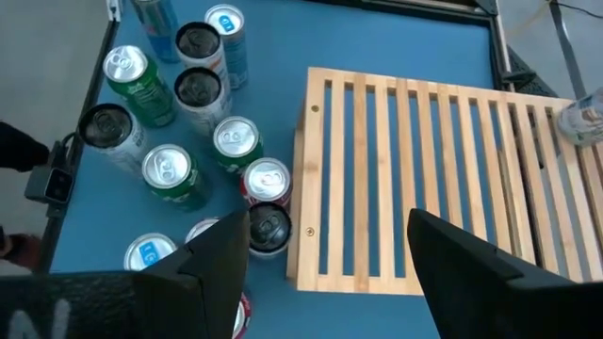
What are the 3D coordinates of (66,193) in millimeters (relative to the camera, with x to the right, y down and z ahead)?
(-338, 32, 424)

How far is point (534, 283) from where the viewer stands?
5.8cm

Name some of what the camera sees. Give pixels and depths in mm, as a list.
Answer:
- shelf (425, 179): 343 mm

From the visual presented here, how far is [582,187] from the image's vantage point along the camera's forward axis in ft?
1.18

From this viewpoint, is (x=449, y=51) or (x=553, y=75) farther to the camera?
(x=553, y=75)

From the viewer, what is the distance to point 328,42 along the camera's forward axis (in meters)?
0.58

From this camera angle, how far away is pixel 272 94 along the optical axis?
531 mm

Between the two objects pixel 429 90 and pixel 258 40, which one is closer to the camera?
pixel 429 90

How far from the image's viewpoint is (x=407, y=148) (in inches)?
13.71

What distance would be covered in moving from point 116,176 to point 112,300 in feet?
1.62

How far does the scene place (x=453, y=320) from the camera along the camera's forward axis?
0.253ft

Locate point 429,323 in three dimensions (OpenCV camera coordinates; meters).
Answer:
(0.186, 0.228, 0.450)

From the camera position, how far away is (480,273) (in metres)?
0.07

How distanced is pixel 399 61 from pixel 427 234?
56.6 cm

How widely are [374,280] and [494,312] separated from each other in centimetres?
25.1

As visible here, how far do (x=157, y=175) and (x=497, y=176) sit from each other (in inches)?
15.46

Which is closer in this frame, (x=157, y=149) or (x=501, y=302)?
(x=501, y=302)

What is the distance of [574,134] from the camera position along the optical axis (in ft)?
1.21
